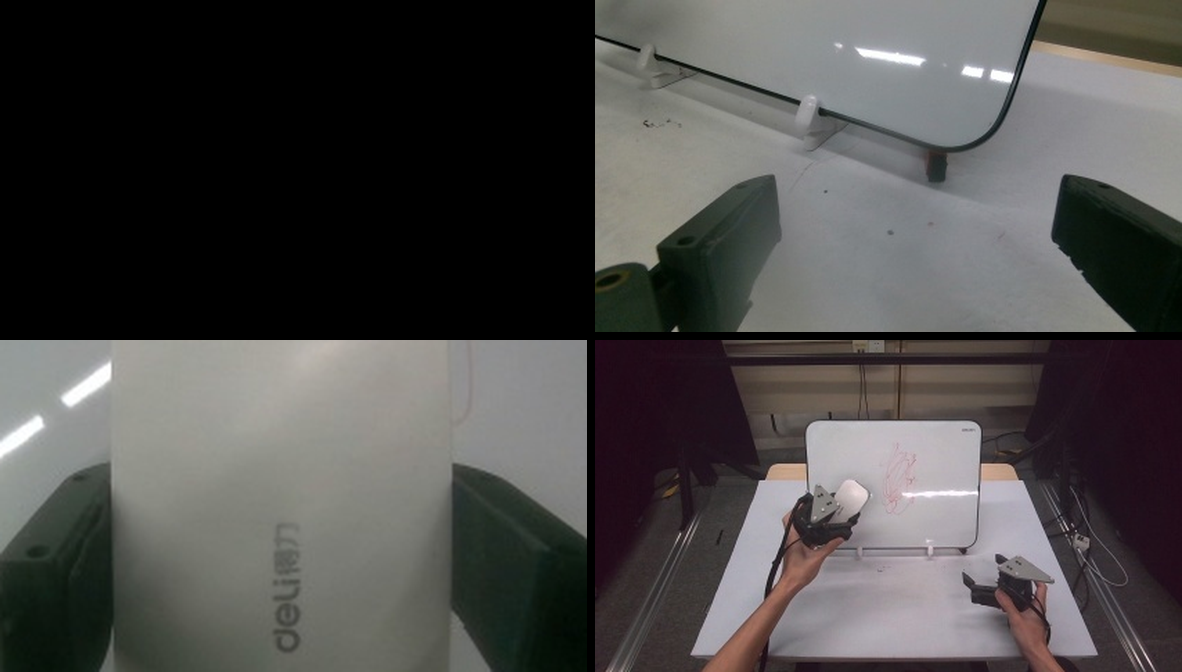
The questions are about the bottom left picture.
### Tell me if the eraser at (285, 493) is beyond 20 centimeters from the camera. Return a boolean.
false

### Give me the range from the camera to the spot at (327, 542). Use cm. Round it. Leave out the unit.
9

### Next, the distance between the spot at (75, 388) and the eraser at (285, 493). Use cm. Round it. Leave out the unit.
10

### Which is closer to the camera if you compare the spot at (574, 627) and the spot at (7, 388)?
spot at (574, 627)

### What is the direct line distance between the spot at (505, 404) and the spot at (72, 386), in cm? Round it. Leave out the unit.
17

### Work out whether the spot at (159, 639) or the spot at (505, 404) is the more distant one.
spot at (505, 404)

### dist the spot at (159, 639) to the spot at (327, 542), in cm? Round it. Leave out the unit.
3

